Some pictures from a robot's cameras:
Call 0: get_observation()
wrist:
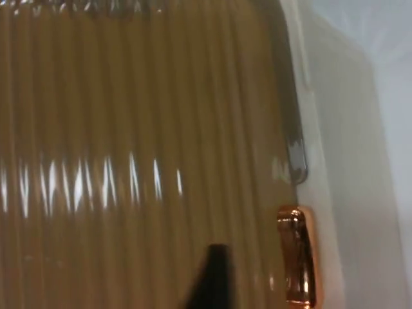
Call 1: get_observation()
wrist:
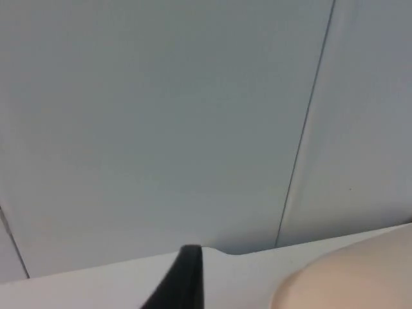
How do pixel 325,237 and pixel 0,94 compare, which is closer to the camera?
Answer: pixel 0,94
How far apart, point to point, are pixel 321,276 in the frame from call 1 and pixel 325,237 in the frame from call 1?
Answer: approx. 36.1 centimetres
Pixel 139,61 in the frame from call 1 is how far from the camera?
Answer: approx. 41.2 centimetres
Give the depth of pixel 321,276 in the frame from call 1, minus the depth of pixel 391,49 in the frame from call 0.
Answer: 10.1 centimetres
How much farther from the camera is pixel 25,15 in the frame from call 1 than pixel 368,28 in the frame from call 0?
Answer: 6.3 centimetres
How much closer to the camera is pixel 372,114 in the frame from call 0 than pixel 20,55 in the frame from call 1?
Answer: 9.0 centimetres
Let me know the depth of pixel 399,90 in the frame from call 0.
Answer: approx. 27.6 centimetres
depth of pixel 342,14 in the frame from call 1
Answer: approx. 44.0 centimetres
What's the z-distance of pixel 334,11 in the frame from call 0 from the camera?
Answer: approx. 30.9 centimetres
